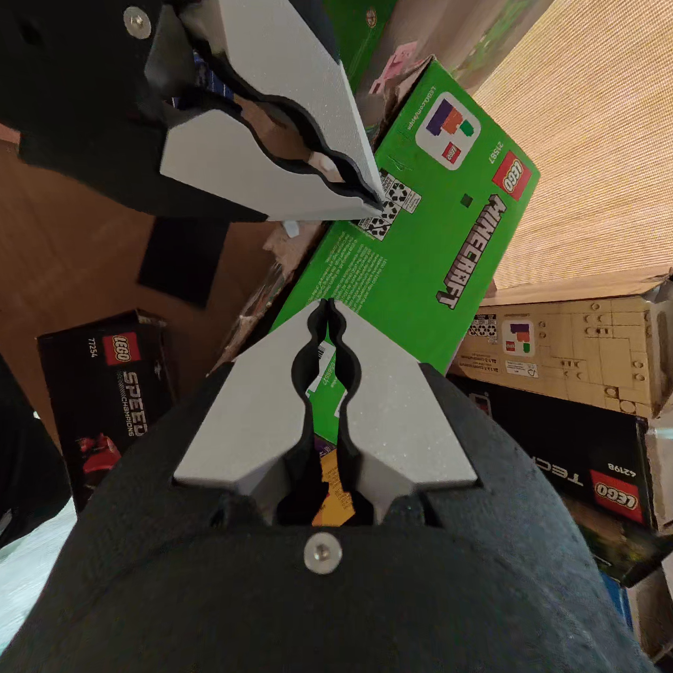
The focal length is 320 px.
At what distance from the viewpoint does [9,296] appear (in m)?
0.294

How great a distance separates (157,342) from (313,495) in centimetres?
17.8

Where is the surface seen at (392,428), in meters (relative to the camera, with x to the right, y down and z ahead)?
(0.013, 0.022, 0.075)

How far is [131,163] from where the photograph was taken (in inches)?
3.67

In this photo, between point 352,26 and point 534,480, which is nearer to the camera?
point 534,480

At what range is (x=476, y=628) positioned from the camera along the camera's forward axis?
1.70 inches

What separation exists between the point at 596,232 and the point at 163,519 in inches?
20.88

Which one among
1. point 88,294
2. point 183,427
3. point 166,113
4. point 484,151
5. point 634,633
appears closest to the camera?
point 183,427

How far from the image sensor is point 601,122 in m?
0.352

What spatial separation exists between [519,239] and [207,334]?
47.4cm

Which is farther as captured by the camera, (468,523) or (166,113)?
(166,113)

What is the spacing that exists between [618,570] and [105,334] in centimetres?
38.2

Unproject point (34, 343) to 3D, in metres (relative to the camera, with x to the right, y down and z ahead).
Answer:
(-0.297, 0.006, 0.302)

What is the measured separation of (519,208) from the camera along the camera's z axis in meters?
0.180

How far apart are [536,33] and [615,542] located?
500mm

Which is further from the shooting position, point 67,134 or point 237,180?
point 237,180

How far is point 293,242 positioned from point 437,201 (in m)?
0.075

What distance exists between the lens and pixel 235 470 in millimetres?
65

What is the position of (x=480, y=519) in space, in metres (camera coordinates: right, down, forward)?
(0.026, 0.033, 0.059)

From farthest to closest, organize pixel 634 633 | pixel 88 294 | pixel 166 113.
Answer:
pixel 88 294 → pixel 634 633 → pixel 166 113

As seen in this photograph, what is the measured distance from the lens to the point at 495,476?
0.066m

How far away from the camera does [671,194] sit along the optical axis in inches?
13.37

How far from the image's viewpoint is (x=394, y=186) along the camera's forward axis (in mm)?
155
